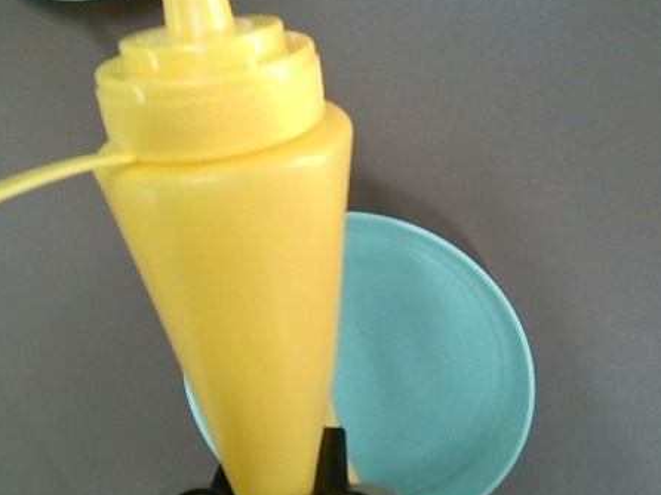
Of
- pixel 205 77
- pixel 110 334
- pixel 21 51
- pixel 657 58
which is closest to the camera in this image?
pixel 205 77

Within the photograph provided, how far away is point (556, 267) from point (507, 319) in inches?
1.65

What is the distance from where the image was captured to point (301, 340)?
10.4cm

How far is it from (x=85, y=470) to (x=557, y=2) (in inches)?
16.52

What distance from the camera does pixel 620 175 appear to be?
0.288 meters

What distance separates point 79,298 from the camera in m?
0.370

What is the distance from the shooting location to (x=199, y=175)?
8.6 centimetres

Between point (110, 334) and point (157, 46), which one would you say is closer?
point (157, 46)

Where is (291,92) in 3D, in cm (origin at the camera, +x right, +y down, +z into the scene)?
(-0.6, -2.4, 9.0)

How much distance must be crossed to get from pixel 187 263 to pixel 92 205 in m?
0.288

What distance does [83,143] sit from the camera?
0.341m

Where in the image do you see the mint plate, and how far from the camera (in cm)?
(439,369), 32.7 cm

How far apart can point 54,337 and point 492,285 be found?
11.27 inches

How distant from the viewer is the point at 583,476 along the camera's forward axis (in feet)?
1.093

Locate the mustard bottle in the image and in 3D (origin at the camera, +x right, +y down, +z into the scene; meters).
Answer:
[231, 251], at (-0.016, 0.001, 0.091)

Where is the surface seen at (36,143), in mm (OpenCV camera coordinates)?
(-179, -64, 347)

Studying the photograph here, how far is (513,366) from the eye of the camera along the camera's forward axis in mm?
304

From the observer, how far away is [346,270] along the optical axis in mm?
320

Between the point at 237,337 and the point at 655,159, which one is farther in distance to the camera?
the point at 655,159
